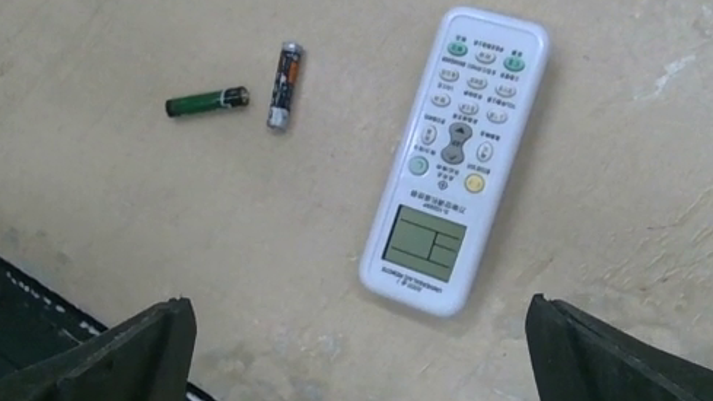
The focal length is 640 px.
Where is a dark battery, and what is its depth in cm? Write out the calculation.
Pixel: (290, 51)
Endpoints: (275, 128), (294, 43)
Apparent size = √((294 − 275)² + (128 − 43)²) = 87 px
Actual size ≈ 4.3 cm
Depth = focal length × actual size ÷ apparent size = 640 × 4.3 ÷ 87 = 31.6 cm
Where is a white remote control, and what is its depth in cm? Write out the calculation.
Pixel: (487, 54)
Endpoints: (406, 303), (501, 17)
Apparent size = √((501 − 406)² + (303 − 17)²) = 301 px
Actual size ≈ 12.9 cm
Depth = focal length × actual size ÷ apparent size = 640 × 12.9 ÷ 301 = 27.4 cm
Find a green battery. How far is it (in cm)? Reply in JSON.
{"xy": [231, 98], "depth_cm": 31.3}
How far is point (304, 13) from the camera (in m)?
0.316
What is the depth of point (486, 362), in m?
0.283
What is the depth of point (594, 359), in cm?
10.5
